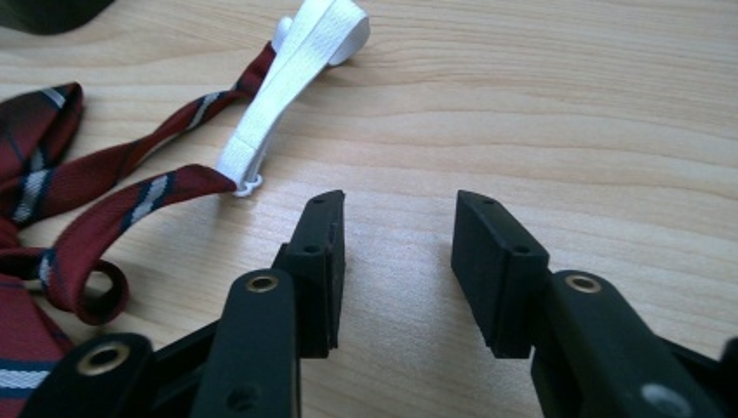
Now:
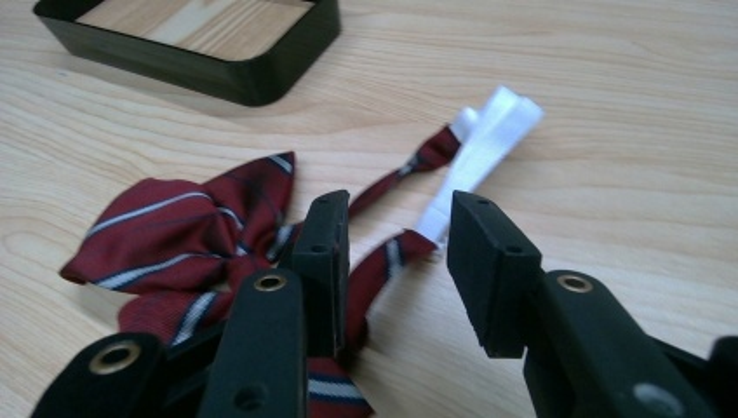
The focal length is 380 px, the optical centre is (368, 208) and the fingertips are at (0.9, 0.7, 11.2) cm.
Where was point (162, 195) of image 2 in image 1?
out of view
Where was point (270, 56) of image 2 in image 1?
out of view
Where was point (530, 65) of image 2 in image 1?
out of view
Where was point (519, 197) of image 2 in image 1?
[355, 127]
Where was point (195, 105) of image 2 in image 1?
out of view
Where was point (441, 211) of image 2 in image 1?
[247, 143]
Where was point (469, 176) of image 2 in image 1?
[278, 98]
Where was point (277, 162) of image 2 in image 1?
[49, 96]
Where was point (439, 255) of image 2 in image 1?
[251, 199]
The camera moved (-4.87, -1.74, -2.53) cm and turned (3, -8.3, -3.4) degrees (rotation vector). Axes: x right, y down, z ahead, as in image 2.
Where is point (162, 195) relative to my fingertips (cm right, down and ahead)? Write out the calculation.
Same point in image 1: out of view, so can't triangulate
Estimated depth ≈ 16.8 cm
Right of the camera = (x − centre x) × depth ÷ focal length = (162 − 368) × 16.8 ÷ 380 = -9.1 cm
Down from the camera = (y − centre y) × depth ÷ focal length = (195 − 208) × 16.8 ÷ 380 = -0.6 cm
Offset = (right, down, depth) − fingertips = (-9.1, -0.6, 16.8) − (0.9, 0.7, 11.2) = (-10.0, -1.3, 5.6) cm
Between the fingers? no
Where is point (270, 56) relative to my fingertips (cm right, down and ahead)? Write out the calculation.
Same point in image 1: out of view, so can't triangulate
Estimated depth ≈ 19.5 cm
Right of the camera = (x − centre x) × depth ÷ focal length = (270 − 368) × 19.5 ÷ 380 = -5.0 cm
Down from the camera = (y − centre y) × depth ÷ focal length = (56 − 208) × 19.5 ÷ 380 = -7.8 cm
Offset = (right, down, depth) − fingertips = (-5.0, -7.8, 19.5) − (0.9, 0.7, 11.2) = (-5.9, -8.5, 8.3) cm
Between the fingers? no
